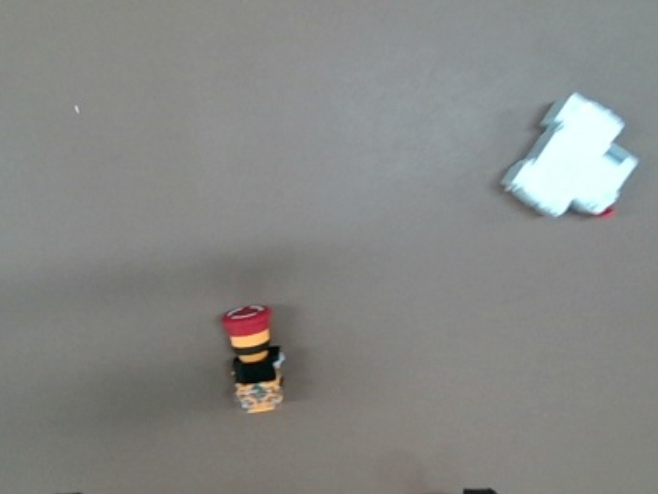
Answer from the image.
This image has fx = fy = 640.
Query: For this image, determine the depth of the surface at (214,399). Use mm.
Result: Depth: 509 mm.
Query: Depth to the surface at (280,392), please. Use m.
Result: Depth: 0.489 m.
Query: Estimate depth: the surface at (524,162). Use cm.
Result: Somewhere near 46.7 cm.
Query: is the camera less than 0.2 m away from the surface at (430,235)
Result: Nope.
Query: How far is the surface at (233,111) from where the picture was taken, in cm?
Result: Maybe 48.6 cm.
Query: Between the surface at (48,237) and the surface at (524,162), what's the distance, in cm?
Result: approx 36.6 cm
